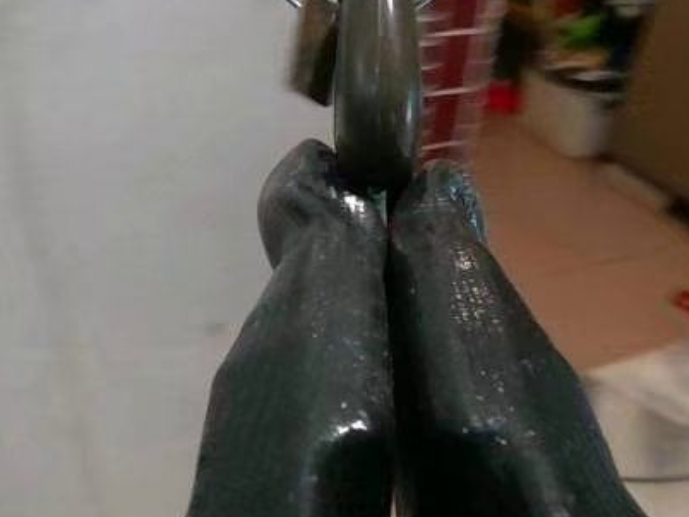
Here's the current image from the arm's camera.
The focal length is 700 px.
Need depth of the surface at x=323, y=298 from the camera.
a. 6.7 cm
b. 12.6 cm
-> a. 6.7 cm
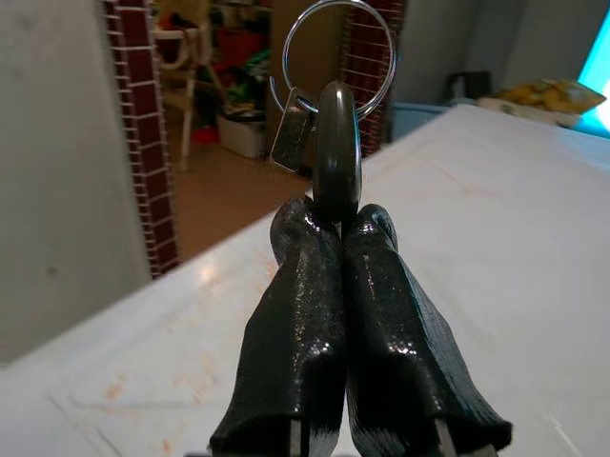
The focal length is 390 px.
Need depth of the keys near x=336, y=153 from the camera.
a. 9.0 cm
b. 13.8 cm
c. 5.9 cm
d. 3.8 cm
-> a. 9.0 cm
